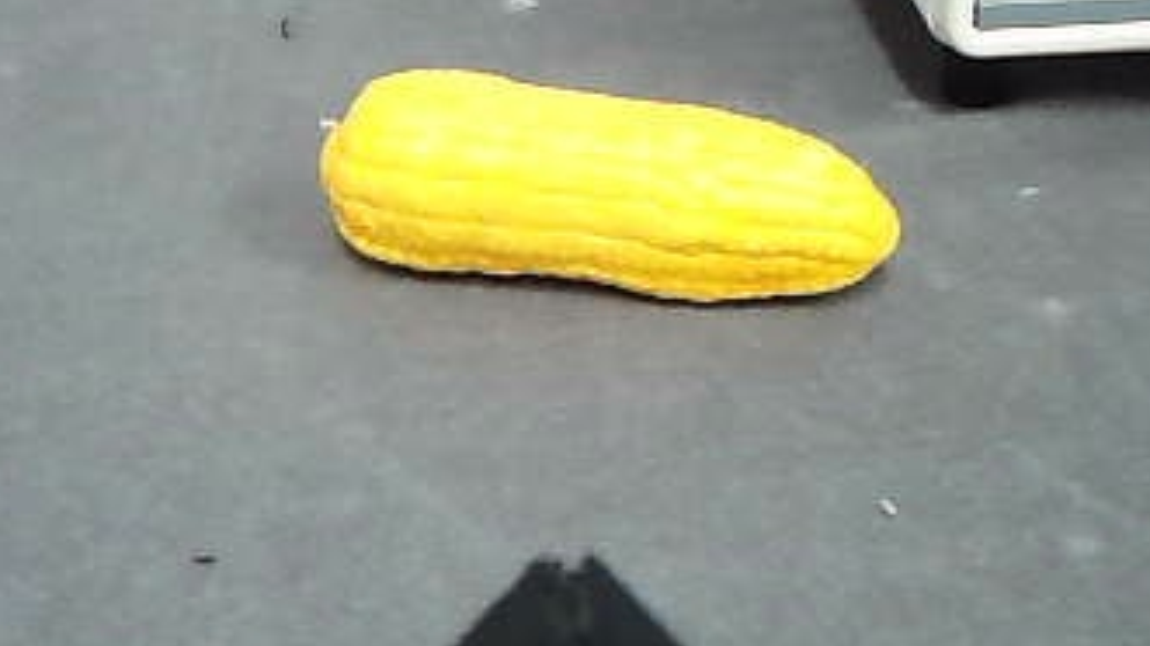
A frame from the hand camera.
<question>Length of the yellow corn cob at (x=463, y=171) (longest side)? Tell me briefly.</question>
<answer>In real life, the yellow corn cob at (x=463, y=171) is about 13.3 centimeters long.</answer>
